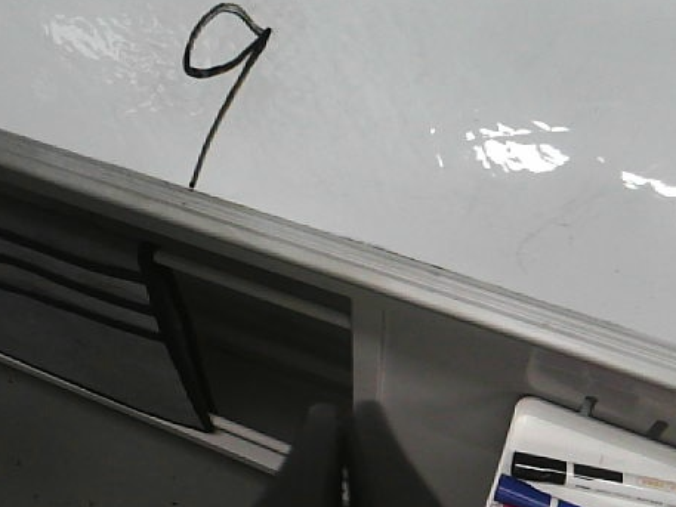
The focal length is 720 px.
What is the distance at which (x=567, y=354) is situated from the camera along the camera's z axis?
31.9cm

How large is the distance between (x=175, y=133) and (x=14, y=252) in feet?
0.88

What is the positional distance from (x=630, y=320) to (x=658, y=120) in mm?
85

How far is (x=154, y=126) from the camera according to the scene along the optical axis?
371 millimetres

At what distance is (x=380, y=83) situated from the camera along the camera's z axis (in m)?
0.33

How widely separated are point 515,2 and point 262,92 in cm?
12.2

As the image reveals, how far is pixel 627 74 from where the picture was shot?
0.29m

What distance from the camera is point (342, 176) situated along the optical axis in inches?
13.50

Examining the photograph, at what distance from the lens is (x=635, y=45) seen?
0.958ft

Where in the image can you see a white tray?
(539, 416)

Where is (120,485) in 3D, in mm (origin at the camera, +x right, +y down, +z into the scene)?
(-340, 364, 1141)

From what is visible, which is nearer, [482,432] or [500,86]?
[500,86]

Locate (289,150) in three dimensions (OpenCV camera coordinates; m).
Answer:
(-0.024, -0.050, 0.349)

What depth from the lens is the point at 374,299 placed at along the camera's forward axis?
1.163 ft

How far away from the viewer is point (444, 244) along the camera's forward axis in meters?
0.33

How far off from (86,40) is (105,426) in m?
0.95

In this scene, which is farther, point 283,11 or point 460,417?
point 460,417
